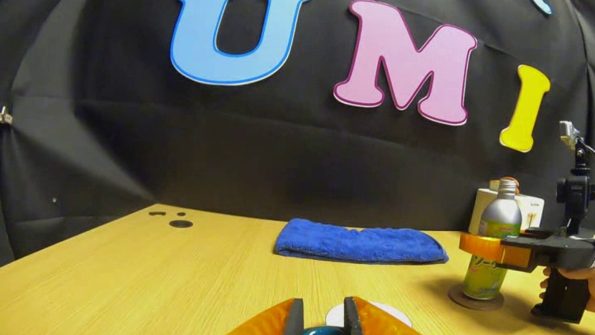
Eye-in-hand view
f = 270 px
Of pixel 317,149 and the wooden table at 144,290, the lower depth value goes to the wooden table at 144,290.
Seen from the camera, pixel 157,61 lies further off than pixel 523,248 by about 343 mm.
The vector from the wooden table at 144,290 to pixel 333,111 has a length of 564 mm.
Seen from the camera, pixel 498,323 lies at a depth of 218 mm.
